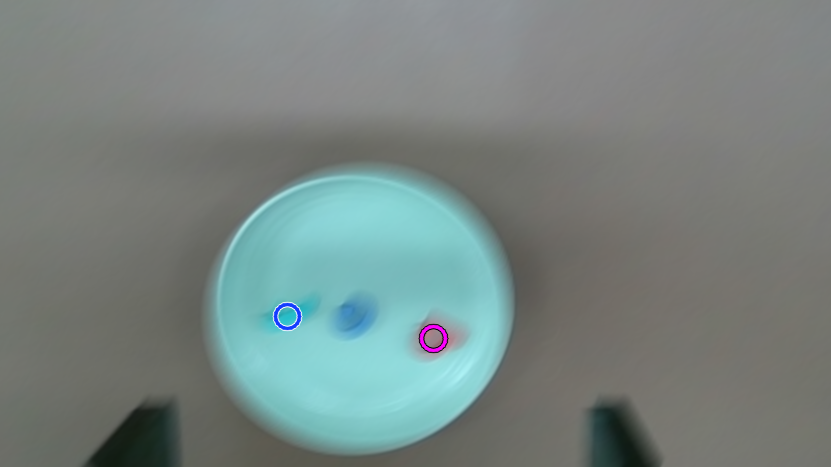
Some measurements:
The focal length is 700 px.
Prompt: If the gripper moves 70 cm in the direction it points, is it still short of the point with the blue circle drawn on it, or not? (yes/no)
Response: no

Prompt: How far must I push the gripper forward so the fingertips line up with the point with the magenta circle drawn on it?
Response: About 32.1 cm along the axis.

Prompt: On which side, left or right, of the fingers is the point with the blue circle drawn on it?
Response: Left, as far as I can tell.

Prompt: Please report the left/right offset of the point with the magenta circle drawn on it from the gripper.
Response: Roughly 1.4 cm to the right.

